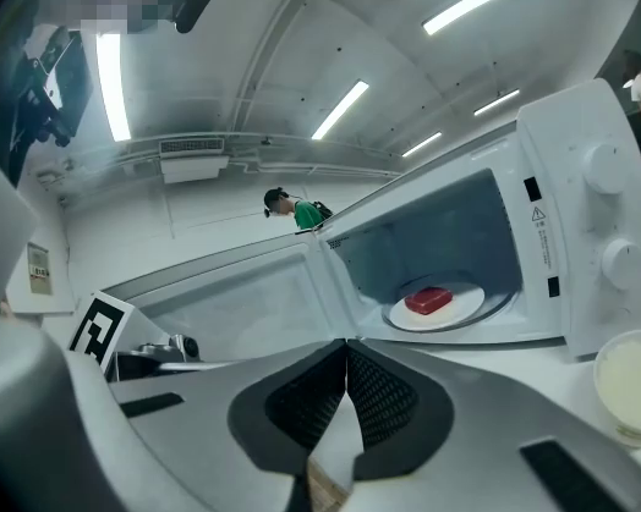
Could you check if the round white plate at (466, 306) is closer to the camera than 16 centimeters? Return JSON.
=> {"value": false}
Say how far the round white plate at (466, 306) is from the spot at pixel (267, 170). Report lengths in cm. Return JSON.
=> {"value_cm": 372}
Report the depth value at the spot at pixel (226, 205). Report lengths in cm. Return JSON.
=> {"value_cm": 302}
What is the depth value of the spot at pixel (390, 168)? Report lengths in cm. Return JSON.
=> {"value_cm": 500}
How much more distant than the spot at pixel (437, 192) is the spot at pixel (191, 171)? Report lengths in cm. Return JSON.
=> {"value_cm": 234}
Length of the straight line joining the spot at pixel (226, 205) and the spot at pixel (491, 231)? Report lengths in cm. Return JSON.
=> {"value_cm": 347}
